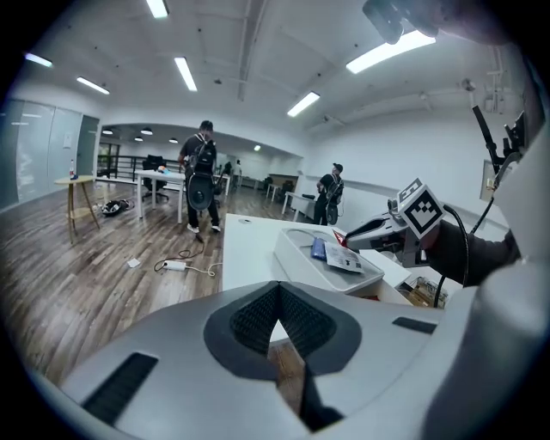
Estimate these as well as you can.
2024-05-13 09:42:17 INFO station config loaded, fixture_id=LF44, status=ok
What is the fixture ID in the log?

LF44

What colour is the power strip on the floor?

White.

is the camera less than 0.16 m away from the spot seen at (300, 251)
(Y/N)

N.

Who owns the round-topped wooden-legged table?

Can't tell from the photo.

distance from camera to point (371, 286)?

0.26 m.

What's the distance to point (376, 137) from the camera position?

2.16 m.

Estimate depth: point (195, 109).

2.88 m.

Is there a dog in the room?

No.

